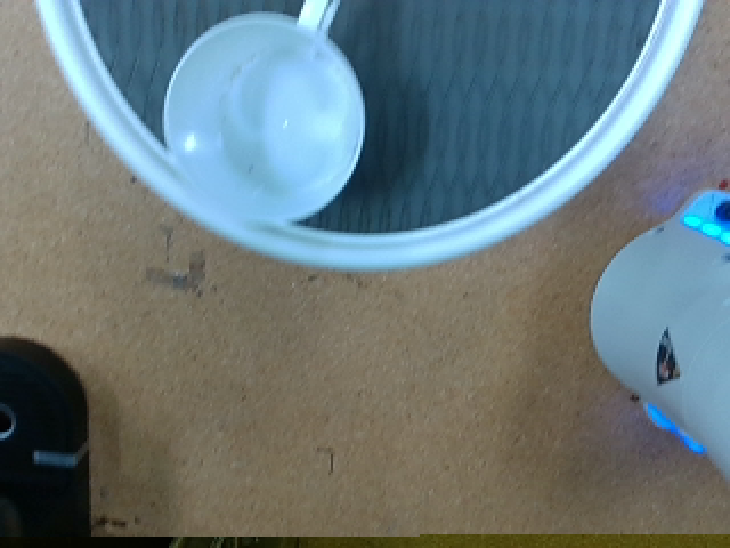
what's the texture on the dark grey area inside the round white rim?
rows of wavy ridges

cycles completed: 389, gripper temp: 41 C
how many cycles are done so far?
389 cycles have been completed.

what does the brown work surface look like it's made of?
fibreboard or similar wood board

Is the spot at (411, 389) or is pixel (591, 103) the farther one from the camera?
spot at (411, 389)

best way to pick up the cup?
grip it gently by the handle

